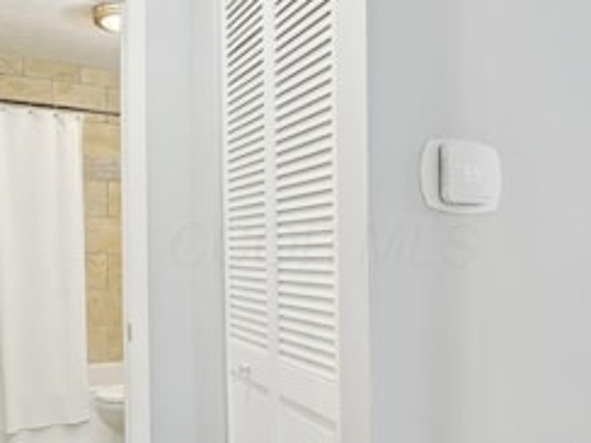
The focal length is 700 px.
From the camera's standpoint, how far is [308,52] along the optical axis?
1.59 metres

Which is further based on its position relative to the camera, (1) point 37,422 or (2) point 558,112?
(1) point 37,422

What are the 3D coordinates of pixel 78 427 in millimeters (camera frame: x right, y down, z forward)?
(-1232, 1182, 4039)

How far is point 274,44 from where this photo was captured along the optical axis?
5.80 feet

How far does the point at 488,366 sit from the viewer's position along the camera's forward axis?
1388mm

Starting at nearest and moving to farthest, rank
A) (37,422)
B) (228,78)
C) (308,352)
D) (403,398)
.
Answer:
(403,398) < (308,352) < (228,78) < (37,422)

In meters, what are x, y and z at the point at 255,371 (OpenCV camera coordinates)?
(-0.11, 0.41, 1.91)

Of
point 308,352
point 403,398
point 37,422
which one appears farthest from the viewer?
point 37,422

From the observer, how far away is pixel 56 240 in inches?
158

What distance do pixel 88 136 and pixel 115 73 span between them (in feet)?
1.36

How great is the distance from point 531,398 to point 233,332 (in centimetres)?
94

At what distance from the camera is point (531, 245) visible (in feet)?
4.74

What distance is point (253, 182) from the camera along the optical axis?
195 cm

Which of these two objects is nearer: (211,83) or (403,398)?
(403,398)

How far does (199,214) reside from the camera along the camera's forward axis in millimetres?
2342

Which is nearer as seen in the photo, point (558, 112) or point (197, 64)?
point (558, 112)

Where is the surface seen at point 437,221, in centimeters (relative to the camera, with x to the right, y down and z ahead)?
(28, 0, 136)

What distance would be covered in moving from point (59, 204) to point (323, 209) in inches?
113

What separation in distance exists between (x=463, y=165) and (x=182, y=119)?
1284mm

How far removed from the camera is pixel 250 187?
77.5 inches

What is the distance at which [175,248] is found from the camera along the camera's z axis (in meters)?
2.37

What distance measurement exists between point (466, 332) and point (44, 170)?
3188 millimetres

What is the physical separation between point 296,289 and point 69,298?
2.72 m
